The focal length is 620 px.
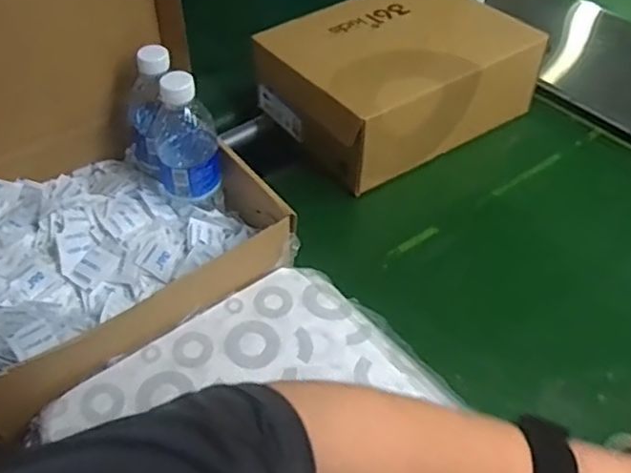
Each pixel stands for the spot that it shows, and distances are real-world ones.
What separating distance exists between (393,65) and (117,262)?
1.355 ft

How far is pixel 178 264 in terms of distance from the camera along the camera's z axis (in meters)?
0.578

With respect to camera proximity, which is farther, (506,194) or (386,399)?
(506,194)

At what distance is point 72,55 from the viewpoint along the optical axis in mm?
573

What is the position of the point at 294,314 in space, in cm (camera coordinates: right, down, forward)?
(-2.0, 7.0, 57.0)

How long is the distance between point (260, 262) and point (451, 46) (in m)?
0.412

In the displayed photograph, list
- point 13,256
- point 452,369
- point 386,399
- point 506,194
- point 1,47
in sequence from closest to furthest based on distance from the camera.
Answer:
point 386,399
point 1,47
point 13,256
point 452,369
point 506,194

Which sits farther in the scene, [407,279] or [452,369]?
[407,279]

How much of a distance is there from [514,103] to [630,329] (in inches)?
13.05

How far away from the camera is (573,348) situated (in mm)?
655

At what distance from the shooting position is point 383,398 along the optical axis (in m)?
0.332

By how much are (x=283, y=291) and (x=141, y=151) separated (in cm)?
22.3

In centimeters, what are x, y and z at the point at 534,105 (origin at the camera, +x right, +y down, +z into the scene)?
(30.0, -18.4, 89.6)

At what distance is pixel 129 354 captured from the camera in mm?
524

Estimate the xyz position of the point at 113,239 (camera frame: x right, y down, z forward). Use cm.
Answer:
(-19.6, 0.3, 58.6)

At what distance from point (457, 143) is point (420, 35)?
0.489ft

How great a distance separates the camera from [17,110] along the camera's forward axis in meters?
0.562

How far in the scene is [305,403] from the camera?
330mm

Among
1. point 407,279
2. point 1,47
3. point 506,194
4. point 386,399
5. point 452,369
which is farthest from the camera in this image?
point 506,194

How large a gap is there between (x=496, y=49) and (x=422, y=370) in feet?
1.482

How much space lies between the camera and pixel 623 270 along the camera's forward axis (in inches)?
28.40

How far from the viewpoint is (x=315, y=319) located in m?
0.569

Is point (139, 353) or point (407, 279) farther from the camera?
point (407, 279)
